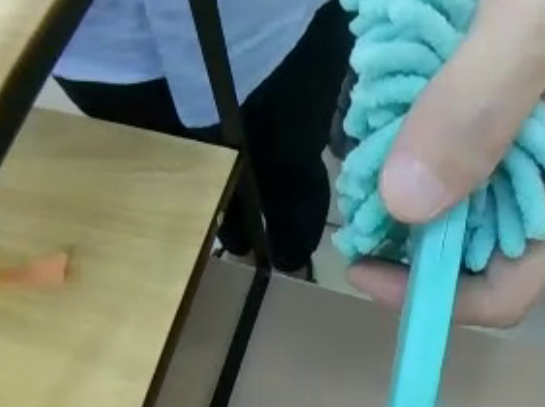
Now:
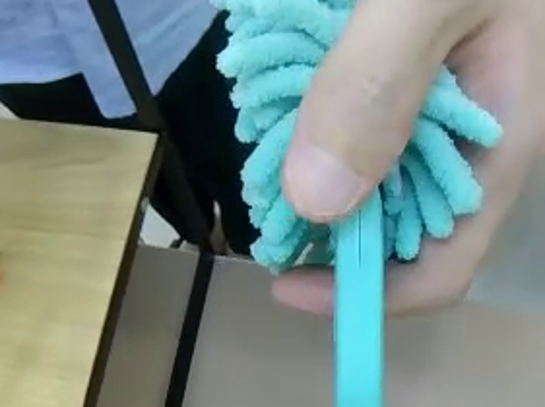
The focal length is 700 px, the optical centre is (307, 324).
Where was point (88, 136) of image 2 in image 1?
[171, 144]
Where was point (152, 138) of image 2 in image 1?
[232, 153]
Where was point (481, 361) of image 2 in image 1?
[519, 403]
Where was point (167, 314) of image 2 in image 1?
[219, 325]
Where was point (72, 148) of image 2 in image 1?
[153, 154]
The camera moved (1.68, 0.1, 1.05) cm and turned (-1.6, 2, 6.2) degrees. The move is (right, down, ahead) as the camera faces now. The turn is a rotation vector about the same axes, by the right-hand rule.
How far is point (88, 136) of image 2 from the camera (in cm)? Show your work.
Match in image 1: (171, 144)
Lens distortion: too large to triangulate
Estimated depth ≈ 32.1 cm
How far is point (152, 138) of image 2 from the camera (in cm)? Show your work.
Match in image 1: (232, 153)
Lens distortion: too large to triangulate
Estimated depth ≈ 31.9 cm
